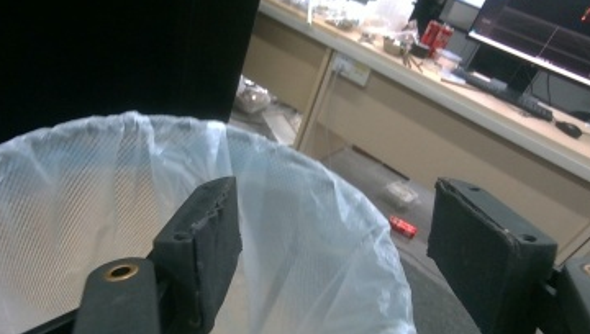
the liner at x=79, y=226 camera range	0.256 meters
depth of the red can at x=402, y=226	1.650 meters
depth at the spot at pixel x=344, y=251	0.232 meters
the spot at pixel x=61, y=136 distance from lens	0.224 meters
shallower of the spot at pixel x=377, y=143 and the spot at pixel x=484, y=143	the spot at pixel x=484, y=143
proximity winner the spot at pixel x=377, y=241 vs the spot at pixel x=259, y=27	the spot at pixel x=377, y=241
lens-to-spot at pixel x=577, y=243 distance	1.198 meters
